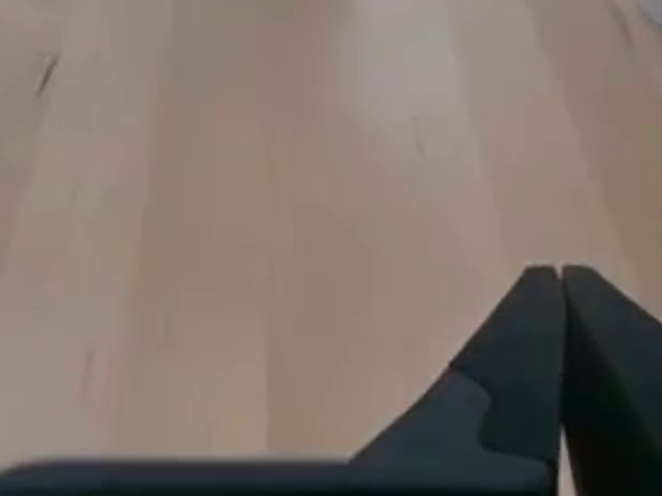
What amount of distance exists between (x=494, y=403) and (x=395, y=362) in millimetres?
210

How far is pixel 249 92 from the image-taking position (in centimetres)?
36.9

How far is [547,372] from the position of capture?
72mm

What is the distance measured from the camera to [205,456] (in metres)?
0.259

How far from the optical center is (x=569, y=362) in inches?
3.32

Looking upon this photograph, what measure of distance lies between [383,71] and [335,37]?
3.6 cm

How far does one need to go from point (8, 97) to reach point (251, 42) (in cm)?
10.9

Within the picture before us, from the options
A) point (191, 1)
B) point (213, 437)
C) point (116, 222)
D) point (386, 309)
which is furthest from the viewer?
point (191, 1)

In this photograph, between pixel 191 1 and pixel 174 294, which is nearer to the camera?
pixel 174 294

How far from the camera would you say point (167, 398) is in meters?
0.273

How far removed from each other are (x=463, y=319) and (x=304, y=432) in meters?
0.069

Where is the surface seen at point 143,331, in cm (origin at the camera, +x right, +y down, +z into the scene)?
(-6.3, 2.8, 29.0)

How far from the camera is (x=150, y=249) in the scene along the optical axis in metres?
0.313

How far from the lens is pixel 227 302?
296 millimetres

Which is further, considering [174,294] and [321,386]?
[174,294]

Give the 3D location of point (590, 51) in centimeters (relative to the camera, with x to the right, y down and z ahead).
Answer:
(13.4, -10.1, 38.2)

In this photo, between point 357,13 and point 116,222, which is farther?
point 357,13

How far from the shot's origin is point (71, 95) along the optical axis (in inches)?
14.67

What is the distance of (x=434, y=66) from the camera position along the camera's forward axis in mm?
378

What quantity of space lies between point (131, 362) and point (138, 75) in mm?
154

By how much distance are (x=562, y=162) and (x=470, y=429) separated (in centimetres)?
28.8

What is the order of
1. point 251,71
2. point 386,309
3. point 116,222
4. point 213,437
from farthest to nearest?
point 251,71 > point 116,222 > point 386,309 > point 213,437

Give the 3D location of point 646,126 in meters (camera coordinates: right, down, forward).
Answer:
(0.148, -0.057, 0.345)
